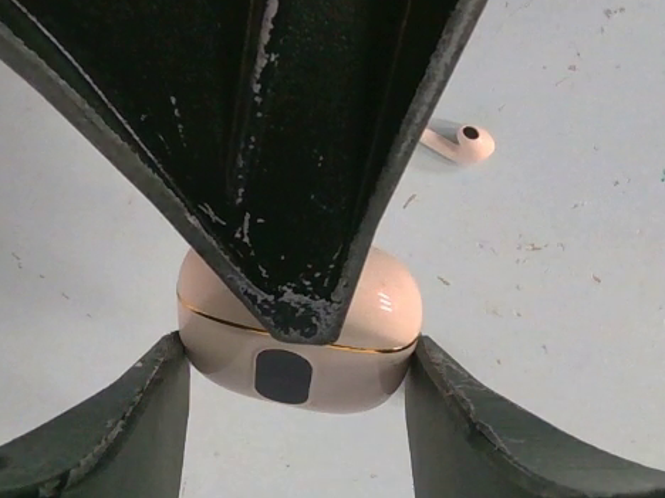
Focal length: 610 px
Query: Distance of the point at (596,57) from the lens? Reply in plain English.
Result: Along the camera's viewing axis, the point at (596,57) is 25.3 centimetres out.
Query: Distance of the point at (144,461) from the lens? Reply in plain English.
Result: Along the camera's viewing axis, the point at (144,461) is 10.2 centimetres out.
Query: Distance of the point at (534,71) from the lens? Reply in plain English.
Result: Along the camera's viewing axis, the point at (534,71) is 25.6 centimetres out.
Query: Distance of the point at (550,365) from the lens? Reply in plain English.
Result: Along the camera's viewing axis, the point at (550,365) is 26.1 centimetres out.
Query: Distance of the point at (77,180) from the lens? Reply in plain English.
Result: Along the camera's viewing axis, the point at (77,180) is 28.4 centimetres out.
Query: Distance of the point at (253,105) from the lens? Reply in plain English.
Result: Along the camera's viewing axis, the point at (253,105) is 8.7 centimetres out.
